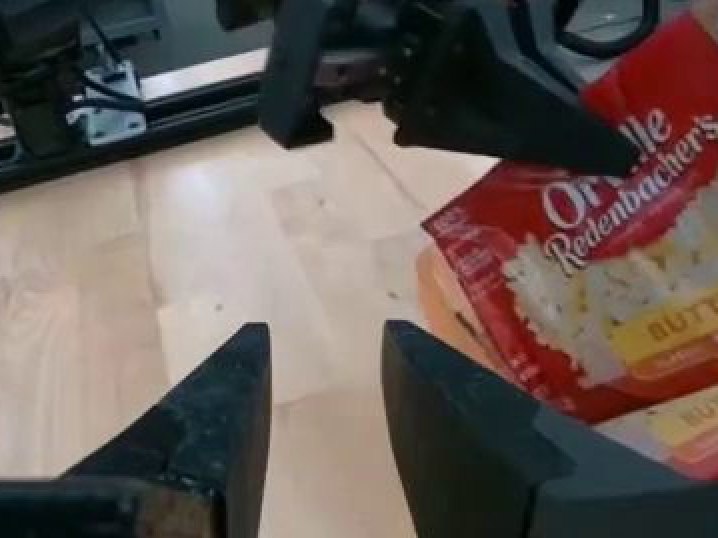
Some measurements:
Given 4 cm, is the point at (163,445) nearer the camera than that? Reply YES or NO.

NO

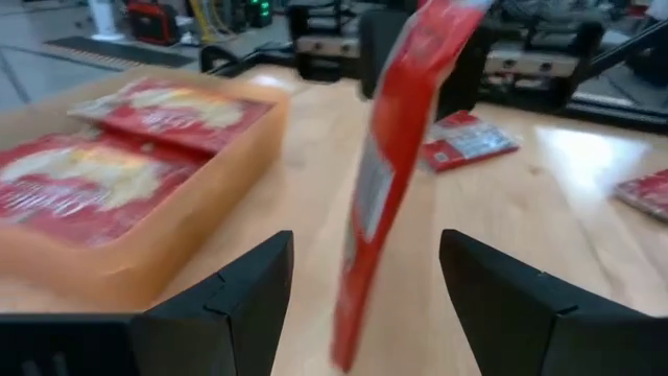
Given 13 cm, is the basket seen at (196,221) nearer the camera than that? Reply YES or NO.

NO

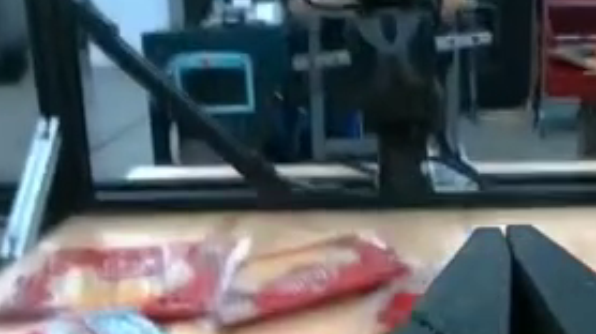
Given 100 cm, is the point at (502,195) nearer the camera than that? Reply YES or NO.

YES

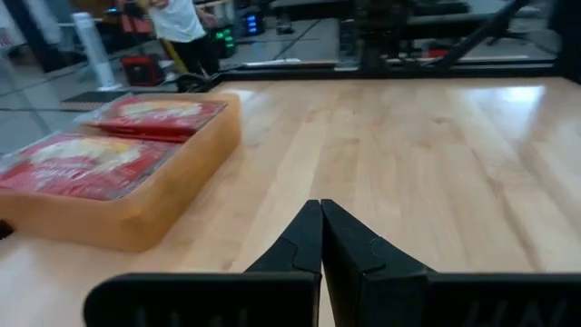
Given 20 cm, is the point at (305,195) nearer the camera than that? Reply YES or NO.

NO

